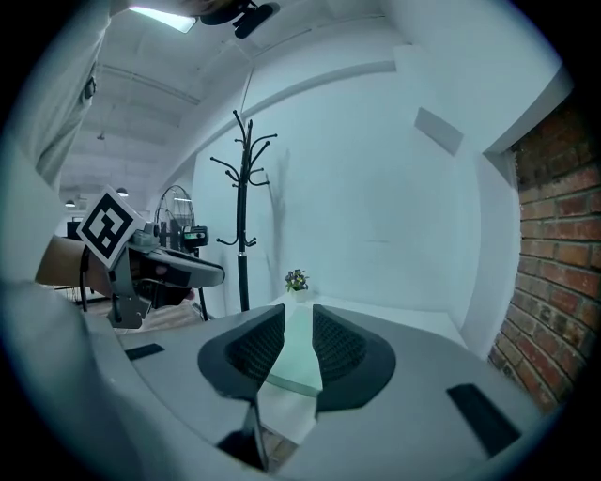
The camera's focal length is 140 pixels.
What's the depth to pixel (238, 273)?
0.719 m.
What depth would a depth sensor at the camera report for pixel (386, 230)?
0.576 m.
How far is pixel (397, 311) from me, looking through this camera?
0.515 m.
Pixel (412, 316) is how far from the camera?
0.460 m.
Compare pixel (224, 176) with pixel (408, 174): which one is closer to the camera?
Pixel (408, 174).
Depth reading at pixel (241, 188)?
0.691 m.
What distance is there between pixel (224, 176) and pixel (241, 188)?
0.696 m.
